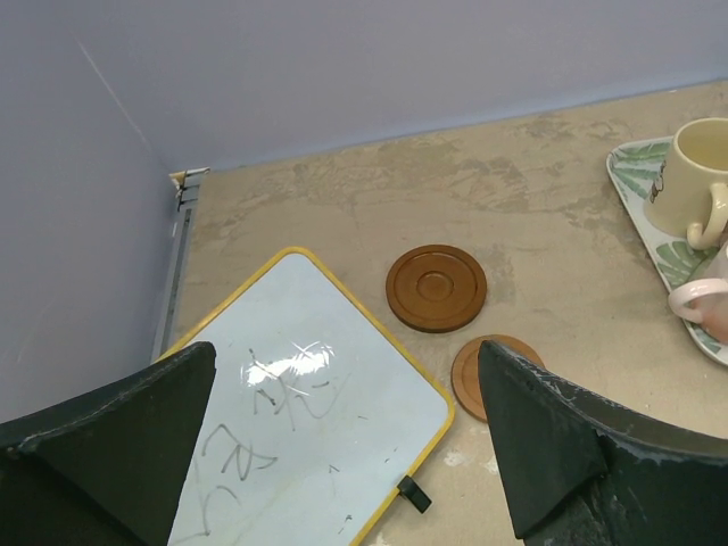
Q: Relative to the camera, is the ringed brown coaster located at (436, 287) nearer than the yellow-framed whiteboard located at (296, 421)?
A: no
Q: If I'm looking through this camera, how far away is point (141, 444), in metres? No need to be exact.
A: 0.10m
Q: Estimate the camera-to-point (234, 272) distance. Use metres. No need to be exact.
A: 0.55m
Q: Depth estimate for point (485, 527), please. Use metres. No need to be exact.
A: 0.36m
